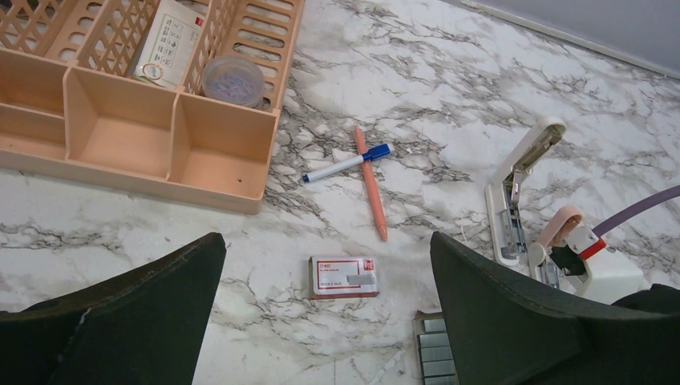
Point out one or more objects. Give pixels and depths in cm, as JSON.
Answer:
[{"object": "box", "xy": [343, 277], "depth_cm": 33.7}, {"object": "orange pen", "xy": [373, 193], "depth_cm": 38.8}, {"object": "blue-capped marker", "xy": [345, 164], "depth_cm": 38.7}, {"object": "stapler", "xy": [513, 193], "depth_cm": 40.6}]

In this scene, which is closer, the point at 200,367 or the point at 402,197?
the point at 200,367

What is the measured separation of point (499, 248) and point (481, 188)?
0.265 ft

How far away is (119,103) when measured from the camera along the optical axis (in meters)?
0.30

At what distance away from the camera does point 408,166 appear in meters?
0.43

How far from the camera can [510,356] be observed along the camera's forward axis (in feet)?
0.27

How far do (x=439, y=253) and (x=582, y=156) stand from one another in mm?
509

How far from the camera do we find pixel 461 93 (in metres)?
0.50

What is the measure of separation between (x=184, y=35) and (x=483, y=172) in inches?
15.15

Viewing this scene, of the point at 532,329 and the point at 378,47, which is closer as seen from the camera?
the point at 532,329

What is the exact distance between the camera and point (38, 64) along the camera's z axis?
0.27 meters

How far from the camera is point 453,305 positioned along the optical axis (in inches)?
4.70

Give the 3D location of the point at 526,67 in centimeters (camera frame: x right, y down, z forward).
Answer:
(29.9, -21.0, 56.2)

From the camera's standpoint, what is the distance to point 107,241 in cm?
30.8

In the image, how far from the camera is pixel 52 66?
267mm

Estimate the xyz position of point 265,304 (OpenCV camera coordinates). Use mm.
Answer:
(-73, 101, 323)

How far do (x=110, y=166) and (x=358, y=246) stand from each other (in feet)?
0.81

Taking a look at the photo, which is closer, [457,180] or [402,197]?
[402,197]
